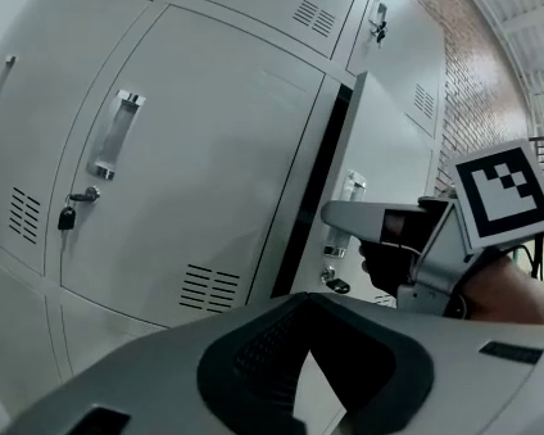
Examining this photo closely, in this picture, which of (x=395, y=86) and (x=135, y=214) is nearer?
(x=135, y=214)

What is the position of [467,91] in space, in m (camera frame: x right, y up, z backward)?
(1.611, 1.049, -0.899)

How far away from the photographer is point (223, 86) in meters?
0.215

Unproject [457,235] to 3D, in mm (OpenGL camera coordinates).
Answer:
(108, -14, -83)

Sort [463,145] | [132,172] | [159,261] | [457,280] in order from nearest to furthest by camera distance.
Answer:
1. [457,280]
2. [132,172]
3. [159,261]
4. [463,145]

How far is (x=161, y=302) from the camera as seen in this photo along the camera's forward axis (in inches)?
9.33

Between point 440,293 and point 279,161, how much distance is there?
0.221m

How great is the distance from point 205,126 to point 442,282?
272mm

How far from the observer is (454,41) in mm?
816

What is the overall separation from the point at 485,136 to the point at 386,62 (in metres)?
1.962

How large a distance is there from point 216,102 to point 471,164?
0.858 ft

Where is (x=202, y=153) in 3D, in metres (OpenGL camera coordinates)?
(-0.085, 0.074, -0.223)

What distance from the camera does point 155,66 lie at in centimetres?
19.1

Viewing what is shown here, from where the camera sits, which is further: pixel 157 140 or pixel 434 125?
pixel 434 125

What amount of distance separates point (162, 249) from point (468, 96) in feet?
7.069

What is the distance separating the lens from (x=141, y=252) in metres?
0.224

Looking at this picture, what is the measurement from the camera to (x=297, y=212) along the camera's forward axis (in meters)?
0.260

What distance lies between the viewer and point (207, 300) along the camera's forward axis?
25.0 cm

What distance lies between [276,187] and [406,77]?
1.179 feet

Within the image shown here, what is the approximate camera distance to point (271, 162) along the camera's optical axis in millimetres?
243

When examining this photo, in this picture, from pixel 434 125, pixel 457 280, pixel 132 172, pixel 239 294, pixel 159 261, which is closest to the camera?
pixel 457 280

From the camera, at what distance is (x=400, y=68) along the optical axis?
0.266m

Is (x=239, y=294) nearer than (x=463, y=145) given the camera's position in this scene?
Yes
